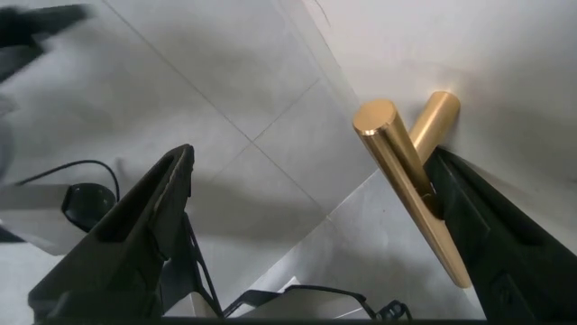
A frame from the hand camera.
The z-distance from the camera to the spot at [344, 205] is 90.8 cm.
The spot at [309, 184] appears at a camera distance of 79.8 cm.
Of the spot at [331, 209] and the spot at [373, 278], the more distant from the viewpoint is the spot at [331, 209].
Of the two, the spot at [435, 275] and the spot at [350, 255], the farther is the spot at [350, 255].
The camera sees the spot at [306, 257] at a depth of 93.1 cm.
